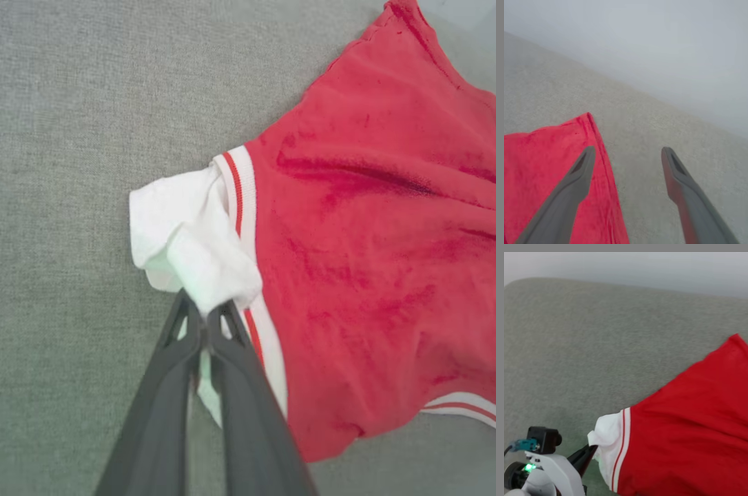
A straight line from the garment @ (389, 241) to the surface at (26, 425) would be 8.0 in long.
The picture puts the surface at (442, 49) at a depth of 13.3 in.
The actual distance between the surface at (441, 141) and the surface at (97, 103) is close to 9.3 in.
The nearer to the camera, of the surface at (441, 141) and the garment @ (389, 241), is the garment @ (389, 241).
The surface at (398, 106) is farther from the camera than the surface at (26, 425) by 5.0 in.
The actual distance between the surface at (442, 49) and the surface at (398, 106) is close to 6.0 in.
